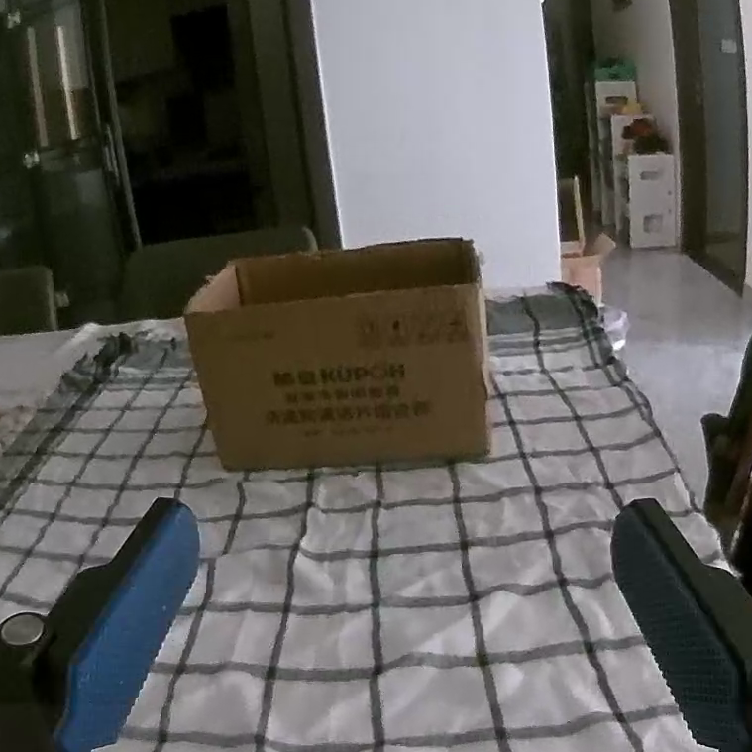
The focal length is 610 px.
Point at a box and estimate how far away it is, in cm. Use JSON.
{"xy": [333, 354], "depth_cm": 45.8}
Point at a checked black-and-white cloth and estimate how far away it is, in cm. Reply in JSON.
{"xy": [404, 712], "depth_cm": 27.3}
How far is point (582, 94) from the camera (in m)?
4.03
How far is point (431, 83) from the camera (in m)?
1.49
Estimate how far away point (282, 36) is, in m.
1.55
